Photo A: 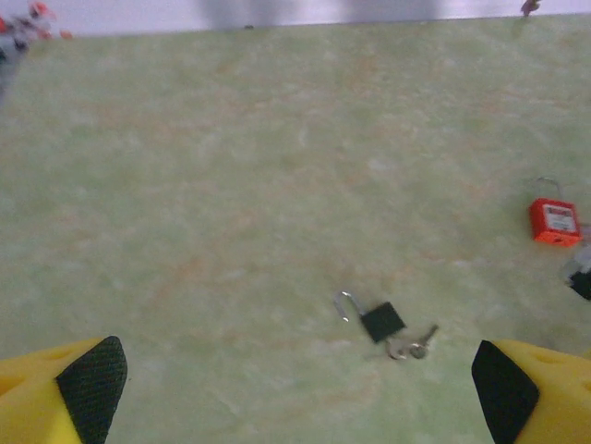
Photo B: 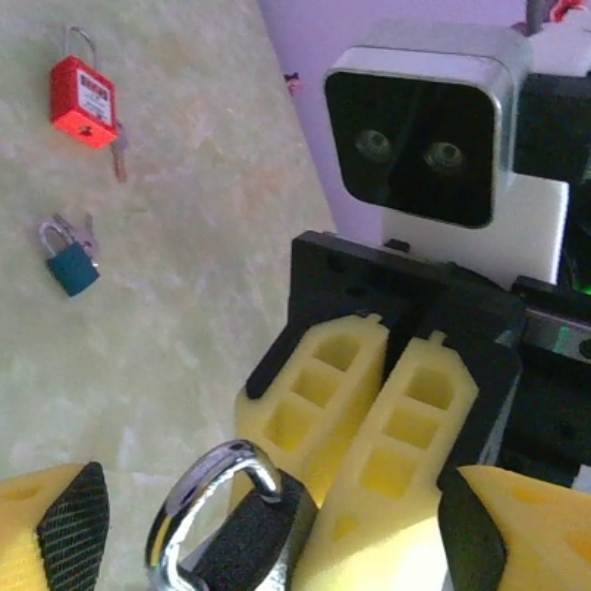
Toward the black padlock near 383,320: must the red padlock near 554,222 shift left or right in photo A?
left
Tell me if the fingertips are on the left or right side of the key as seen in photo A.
left
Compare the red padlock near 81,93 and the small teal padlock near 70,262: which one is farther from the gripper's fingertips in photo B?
the red padlock
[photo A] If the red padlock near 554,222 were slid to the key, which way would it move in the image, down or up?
down
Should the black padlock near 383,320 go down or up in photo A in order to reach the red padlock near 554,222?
up
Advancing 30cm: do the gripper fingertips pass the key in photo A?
yes
